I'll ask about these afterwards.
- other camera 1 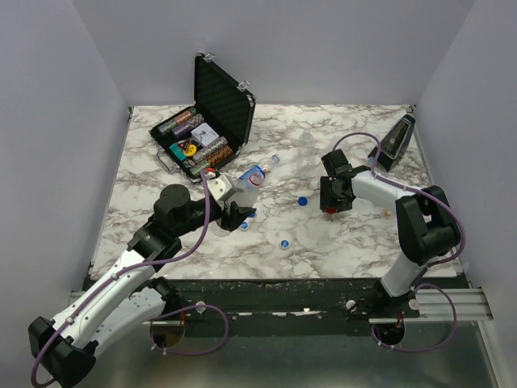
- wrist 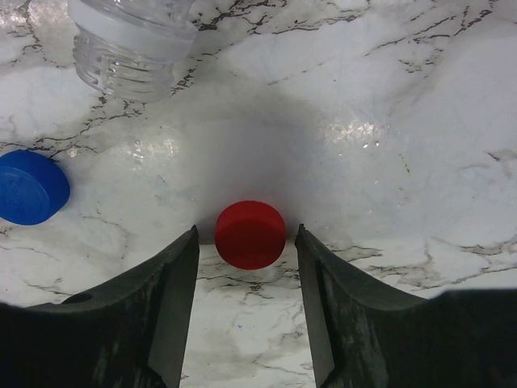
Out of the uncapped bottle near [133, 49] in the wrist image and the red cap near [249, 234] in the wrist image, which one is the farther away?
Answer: The red cap.
